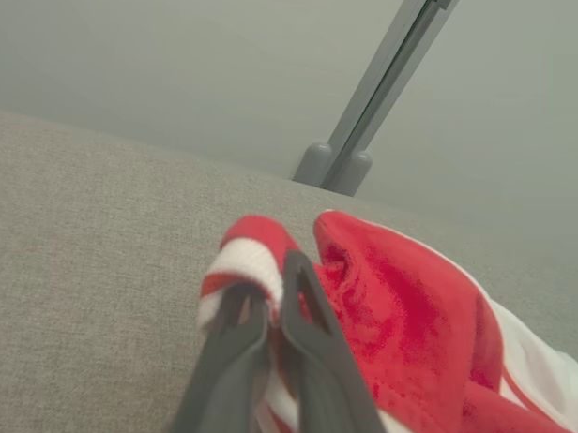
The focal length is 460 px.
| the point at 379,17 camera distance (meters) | 0.59 |
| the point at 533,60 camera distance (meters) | 0.66 |
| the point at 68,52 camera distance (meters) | 0.56 |
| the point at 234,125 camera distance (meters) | 0.66 |
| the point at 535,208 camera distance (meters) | 0.86 |
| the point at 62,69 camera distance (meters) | 0.57 |
